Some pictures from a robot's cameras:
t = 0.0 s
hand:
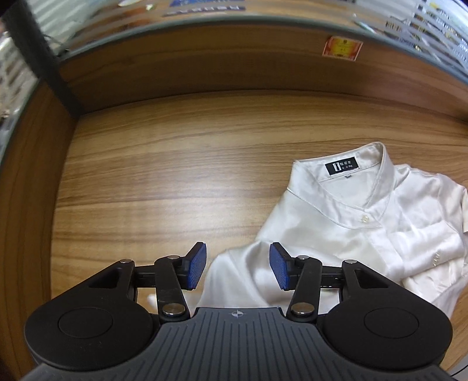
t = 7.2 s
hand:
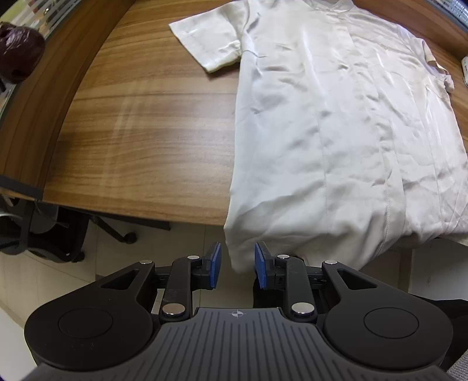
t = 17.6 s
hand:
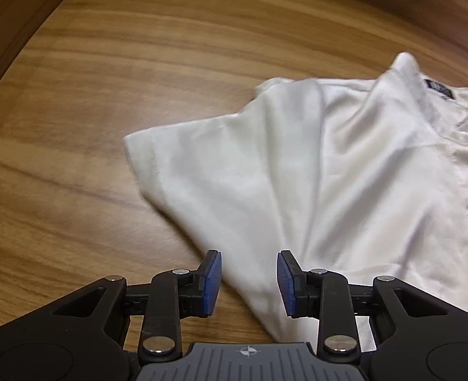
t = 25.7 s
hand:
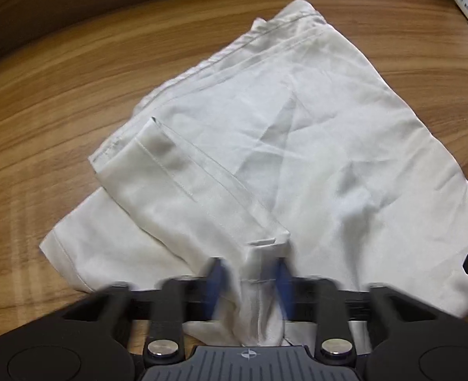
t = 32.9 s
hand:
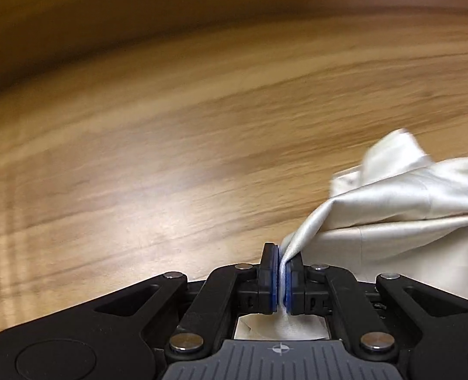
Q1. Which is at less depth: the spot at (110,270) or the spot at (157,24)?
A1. the spot at (110,270)

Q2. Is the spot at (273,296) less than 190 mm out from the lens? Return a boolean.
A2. true

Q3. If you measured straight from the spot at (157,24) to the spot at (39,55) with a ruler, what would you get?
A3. around 125 mm

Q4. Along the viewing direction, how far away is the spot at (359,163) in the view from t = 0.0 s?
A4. around 258 mm

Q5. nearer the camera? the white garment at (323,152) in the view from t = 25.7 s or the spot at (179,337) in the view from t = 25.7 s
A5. the spot at (179,337) in the view from t = 25.7 s

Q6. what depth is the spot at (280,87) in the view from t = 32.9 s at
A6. around 251 mm

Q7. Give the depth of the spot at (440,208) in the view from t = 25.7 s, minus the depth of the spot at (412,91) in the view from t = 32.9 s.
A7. -53 mm

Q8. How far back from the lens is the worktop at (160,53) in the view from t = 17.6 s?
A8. around 269 mm

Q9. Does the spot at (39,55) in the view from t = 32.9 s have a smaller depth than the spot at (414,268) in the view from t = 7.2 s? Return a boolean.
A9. true

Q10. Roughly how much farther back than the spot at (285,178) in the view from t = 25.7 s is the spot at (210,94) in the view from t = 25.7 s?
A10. around 41 mm

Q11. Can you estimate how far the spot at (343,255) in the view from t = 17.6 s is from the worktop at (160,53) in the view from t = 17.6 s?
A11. around 238 mm

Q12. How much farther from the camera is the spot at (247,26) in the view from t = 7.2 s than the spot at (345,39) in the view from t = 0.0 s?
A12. 50 mm

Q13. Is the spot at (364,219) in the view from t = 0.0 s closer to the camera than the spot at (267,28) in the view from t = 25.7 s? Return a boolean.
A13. true

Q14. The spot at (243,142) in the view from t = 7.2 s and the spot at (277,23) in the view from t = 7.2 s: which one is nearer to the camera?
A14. the spot at (243,142) in the view from t = 7.2 s

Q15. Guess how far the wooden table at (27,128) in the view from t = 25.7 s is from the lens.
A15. around 248 mm

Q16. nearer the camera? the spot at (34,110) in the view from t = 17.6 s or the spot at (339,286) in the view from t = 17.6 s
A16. the spot at (339,286) in the view from t = 17.6 s

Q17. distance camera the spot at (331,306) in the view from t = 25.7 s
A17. around 79 mm

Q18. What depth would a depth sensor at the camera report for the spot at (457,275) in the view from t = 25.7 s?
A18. around 168 mm

